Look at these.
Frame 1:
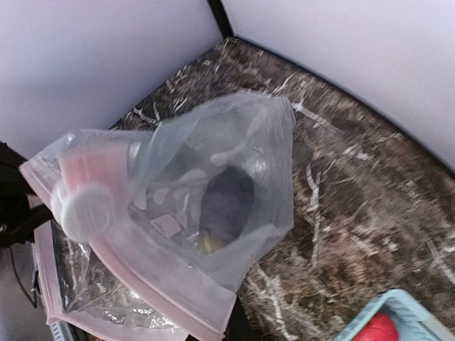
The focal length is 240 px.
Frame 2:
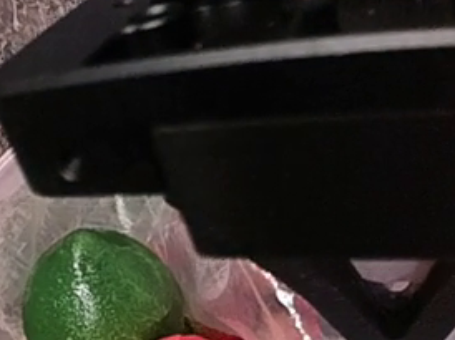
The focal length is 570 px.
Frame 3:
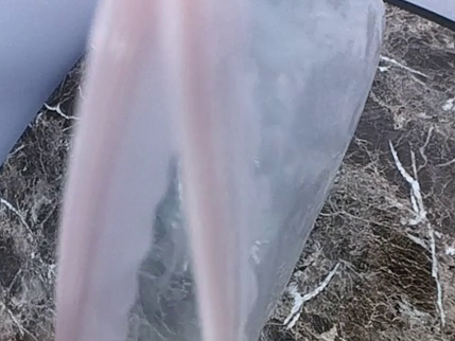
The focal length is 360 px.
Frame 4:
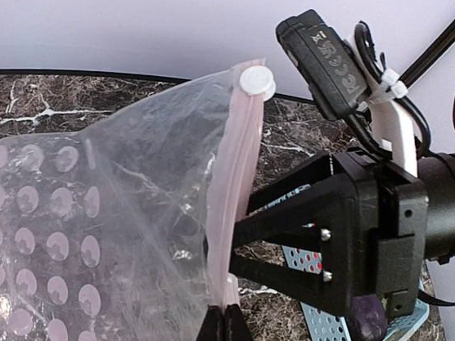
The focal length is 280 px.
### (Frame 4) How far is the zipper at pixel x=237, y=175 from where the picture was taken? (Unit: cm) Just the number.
10.8

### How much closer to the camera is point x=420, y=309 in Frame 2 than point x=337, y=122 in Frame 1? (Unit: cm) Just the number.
30.1

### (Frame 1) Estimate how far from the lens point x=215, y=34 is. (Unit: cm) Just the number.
67.9

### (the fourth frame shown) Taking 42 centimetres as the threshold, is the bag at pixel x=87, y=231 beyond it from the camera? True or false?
false

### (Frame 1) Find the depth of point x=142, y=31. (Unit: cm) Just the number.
55.2

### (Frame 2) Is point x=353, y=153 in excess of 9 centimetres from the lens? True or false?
false

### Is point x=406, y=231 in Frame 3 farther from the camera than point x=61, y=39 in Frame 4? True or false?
false

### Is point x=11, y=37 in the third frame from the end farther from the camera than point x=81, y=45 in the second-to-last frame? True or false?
false

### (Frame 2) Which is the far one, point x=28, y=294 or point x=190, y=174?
point x=28, y=294

